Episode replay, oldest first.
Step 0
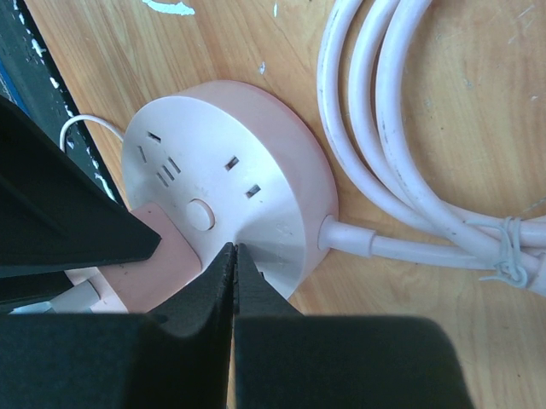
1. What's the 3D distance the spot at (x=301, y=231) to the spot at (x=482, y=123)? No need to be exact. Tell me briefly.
It comes to 6 cm.
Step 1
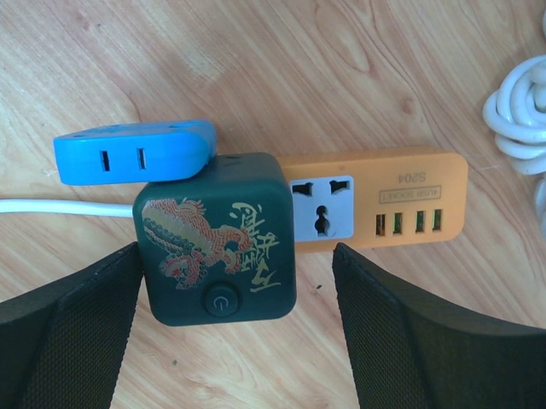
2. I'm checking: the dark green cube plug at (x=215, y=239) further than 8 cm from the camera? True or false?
True.
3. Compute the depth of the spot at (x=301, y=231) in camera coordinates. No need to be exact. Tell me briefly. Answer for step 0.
It's about 13 cm away.
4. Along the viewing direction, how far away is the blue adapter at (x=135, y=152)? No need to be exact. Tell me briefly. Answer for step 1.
That's 12 cm.
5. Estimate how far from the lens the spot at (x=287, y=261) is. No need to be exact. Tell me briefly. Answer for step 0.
About 14 cm from the camera.
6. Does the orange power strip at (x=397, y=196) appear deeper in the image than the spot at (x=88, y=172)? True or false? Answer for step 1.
True.
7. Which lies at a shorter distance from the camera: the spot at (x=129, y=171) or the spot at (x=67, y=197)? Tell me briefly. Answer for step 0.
Should be the spot at (x=67, y=197).
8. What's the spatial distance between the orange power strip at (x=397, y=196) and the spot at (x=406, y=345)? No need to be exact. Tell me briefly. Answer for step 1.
About 13 cm.
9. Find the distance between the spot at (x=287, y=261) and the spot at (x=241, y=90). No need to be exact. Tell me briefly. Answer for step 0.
About 7 cm.
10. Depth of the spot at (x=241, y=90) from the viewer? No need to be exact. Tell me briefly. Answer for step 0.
Around 14 cm.
